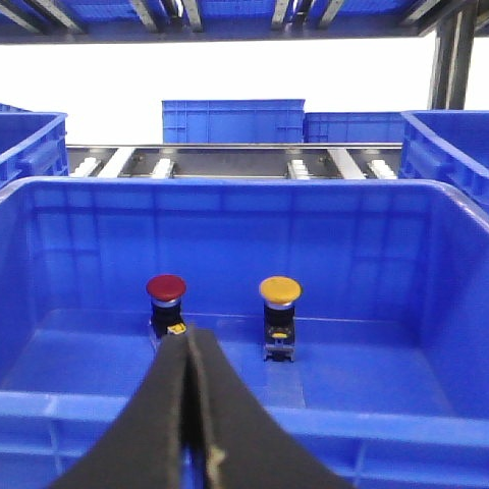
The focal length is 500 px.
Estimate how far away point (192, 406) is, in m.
0.093
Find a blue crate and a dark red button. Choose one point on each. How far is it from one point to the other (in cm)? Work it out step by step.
Blue crate: pixel (3, 346), depth ≈ 47.1 cm
Dark red button: pixel (164, 287), depth ≈ 48.3 cm
Difference in the image plane ≈ 15.9 cm
Depth difference = 48.3 - 47.1 = 1.2 cm
Straight-line distance = √(difference in the image plane² + depth difference²) = √(15.9² + 1.2²) = 15.9 cm
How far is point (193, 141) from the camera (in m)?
1.539
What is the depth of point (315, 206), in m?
0.498
